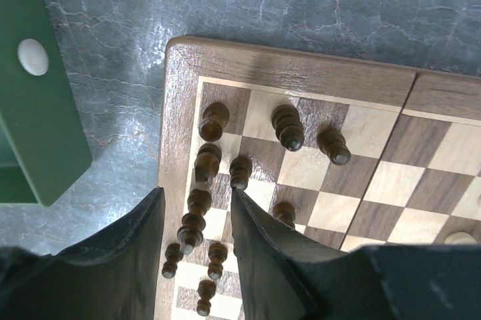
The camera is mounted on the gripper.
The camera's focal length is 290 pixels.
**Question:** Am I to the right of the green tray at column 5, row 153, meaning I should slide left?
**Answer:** yep

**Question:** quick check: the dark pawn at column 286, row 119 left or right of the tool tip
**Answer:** right

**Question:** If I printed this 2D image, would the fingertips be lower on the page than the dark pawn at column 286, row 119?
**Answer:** yep

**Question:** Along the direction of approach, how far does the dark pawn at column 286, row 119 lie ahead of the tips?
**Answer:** 3.5 cm

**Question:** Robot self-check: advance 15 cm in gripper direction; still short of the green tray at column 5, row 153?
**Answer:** nope

